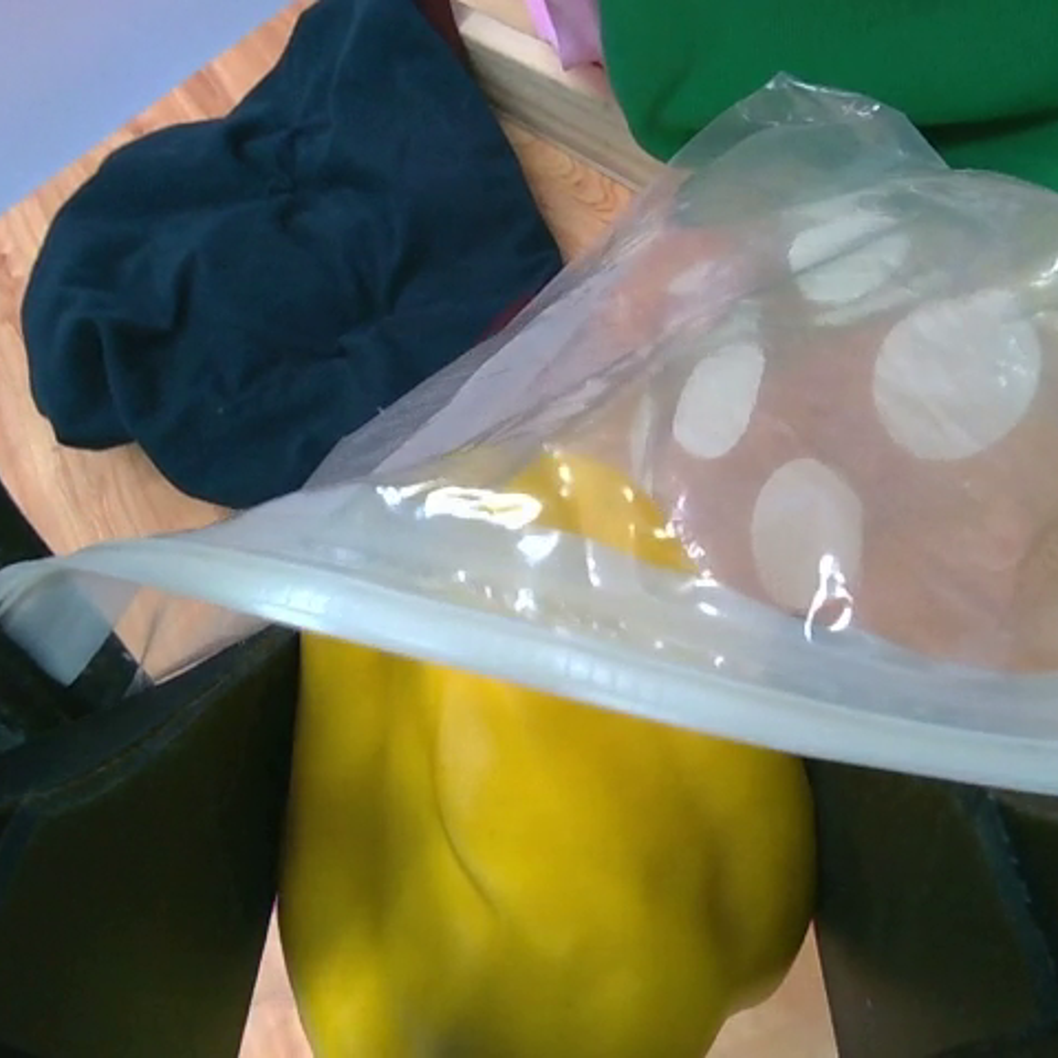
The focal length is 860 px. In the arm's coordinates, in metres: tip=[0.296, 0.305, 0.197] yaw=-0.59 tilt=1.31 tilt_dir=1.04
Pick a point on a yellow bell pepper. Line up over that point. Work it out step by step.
Yellow bell pepper: pixel (532, 876)
Spot straight below the gripper: (683, 785)
Offset right in the image ≈ 0.009 m, after correcting for the viewing angle (in raw pixels, the point is left of the landing spot)
Offset up in the image ≈ -0.041 m
Image right, in the arm's axes = (cos(yaw), sin(yaw)) = (cos(-0.59), sin(-0.59)) = (0.831, -0.556)
Image up, in the arm's axes = (-sin(yaw), cos(yaw)) = (0.556, 0.831)
Move = offset right × image right + offset up × image up = 0.009 × (0.831, -0.556) + (-0.041) × (0.556, 0.831) = (-0.015, -0.039) m
New position = tip + move = (0.296, 0.305) + (-0.015, -0.039) = (0.281, 0.266) m
Length of the move = √((-0.015)² + (-0.039)²) = 0.042 m
Lined up before moving (within 0.02 m)? 0.042 ≥ 0.02, so no
